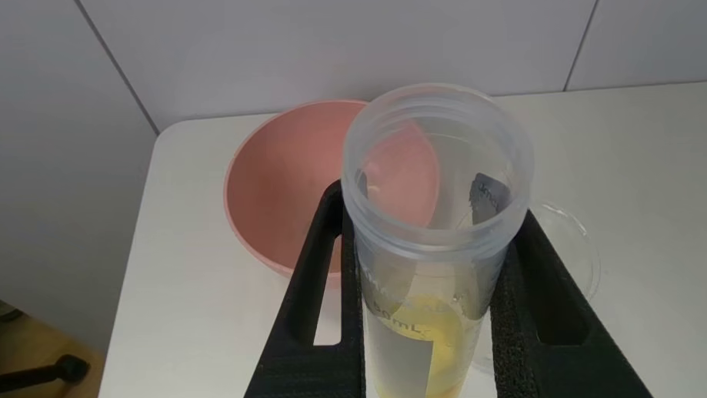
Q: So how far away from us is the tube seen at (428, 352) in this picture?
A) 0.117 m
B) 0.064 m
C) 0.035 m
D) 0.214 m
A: A
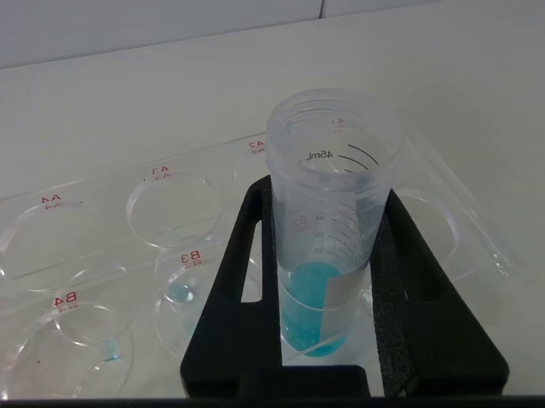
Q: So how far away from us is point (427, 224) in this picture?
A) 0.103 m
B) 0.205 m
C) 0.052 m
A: B
